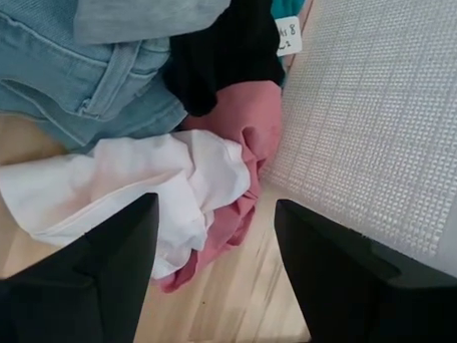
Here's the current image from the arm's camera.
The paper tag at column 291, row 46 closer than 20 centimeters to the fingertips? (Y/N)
N.
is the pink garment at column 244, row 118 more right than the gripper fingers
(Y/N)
Y.
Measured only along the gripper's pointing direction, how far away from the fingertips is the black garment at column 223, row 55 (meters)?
Roughly 0.165 meters.
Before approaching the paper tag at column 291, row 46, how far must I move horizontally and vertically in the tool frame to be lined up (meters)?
Right 0.093 meters / up 0.052 meters.
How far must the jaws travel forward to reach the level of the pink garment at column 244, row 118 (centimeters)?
Roughly 16.4 centimeters.
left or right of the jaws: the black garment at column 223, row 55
Right.
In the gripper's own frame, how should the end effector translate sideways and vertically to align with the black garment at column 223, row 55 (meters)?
Right 0.018 meters / up 0.046 meters.
